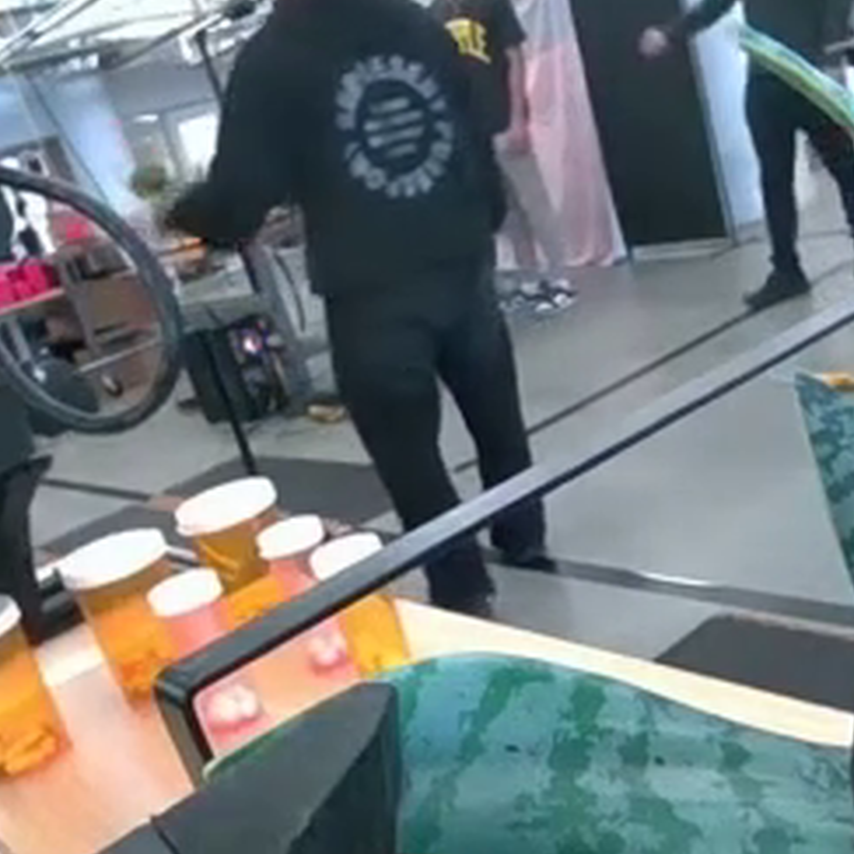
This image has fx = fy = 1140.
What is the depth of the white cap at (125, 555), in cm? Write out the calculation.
Physical size ≈ 4.4 cm
Opposite edges: (62, 576), (162, 543)
Apparent size = sqrt((162 - 62)^2 + (576 - 543)^2) = 105 px
Depth = focal length * physical size / apparent size = 1140 * 4.4 / 105 = 47.8 cm
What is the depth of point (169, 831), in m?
0.075
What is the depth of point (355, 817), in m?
0.088
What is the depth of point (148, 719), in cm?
46.4
